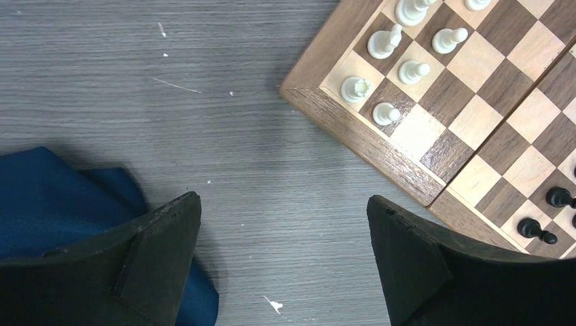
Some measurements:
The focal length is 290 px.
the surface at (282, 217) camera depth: 248 millimeters
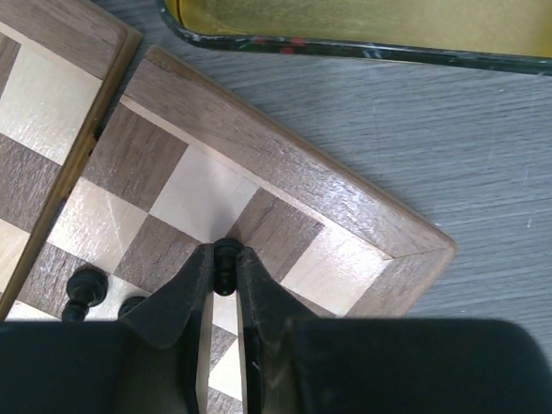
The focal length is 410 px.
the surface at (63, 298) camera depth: 156 millimeters
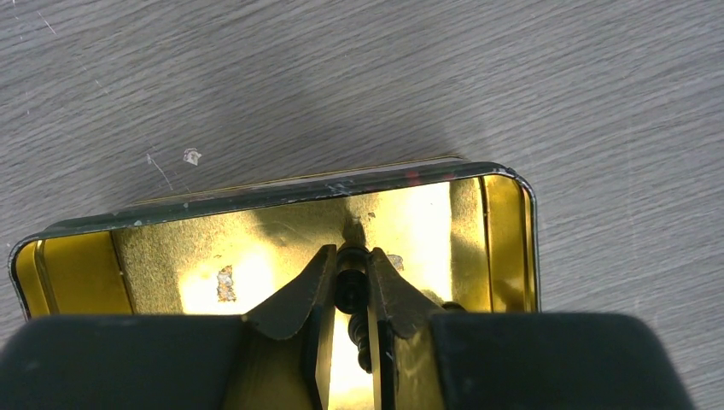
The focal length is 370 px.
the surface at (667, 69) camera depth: 156 millimeters
